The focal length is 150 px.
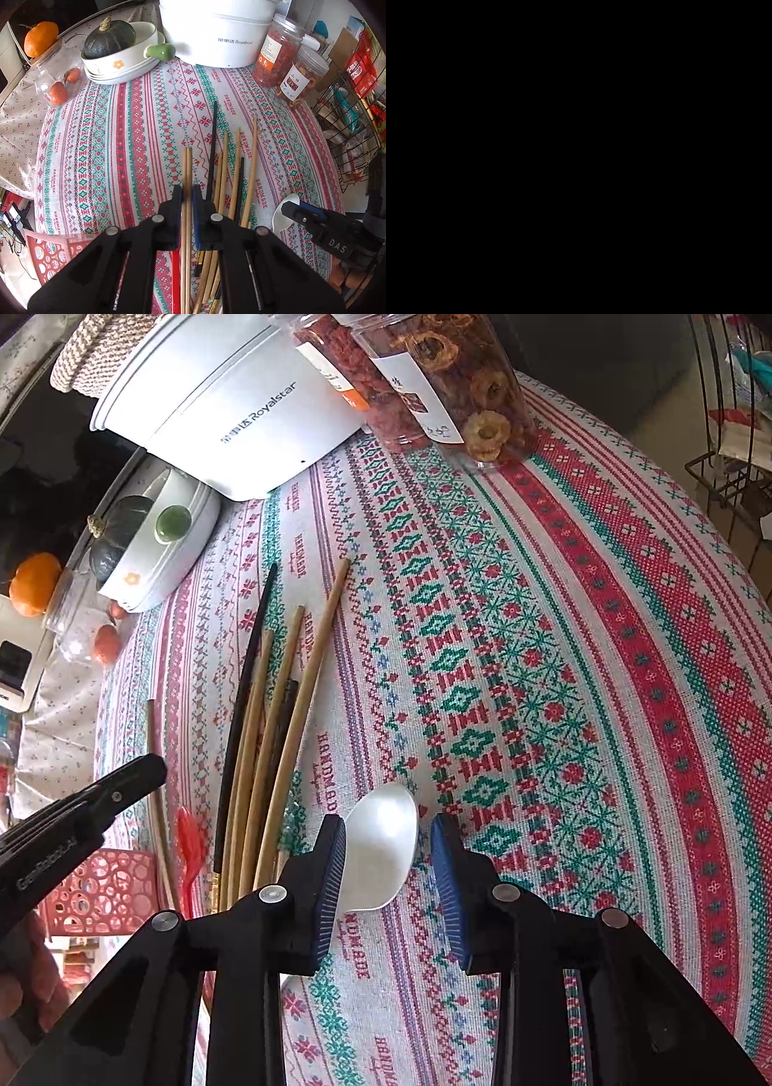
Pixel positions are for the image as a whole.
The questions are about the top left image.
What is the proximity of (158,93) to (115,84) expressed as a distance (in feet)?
0.283

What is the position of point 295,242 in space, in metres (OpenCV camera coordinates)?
(0.157, 0.129, 0.139)

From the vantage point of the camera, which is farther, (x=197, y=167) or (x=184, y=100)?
(x=184, y=100)

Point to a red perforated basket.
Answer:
(48, 255)

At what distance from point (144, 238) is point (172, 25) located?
0.934 ft

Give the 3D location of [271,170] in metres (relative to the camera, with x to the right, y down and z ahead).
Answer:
(0.118, 0.026, 0.182)

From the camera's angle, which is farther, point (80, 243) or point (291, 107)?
point (291, 107)

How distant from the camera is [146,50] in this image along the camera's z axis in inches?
7.51

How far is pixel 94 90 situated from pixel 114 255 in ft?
0.939

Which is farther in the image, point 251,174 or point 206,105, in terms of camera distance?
point 206,105

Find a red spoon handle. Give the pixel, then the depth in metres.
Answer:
(175, 277), 0.131 metres

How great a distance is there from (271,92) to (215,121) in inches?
5.76

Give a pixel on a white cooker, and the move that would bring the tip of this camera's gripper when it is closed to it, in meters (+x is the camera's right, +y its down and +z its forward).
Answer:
(217,31), offset (0.047, -0.215, 0.035)

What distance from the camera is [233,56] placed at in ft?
0.689

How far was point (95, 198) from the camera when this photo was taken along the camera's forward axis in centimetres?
16.4

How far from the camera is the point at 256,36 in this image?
0.168 m

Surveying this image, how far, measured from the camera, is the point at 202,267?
13.4 cm

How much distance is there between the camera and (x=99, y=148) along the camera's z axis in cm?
19.2

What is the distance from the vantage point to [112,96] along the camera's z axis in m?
0.225

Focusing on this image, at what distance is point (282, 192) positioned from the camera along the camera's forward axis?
169 mm
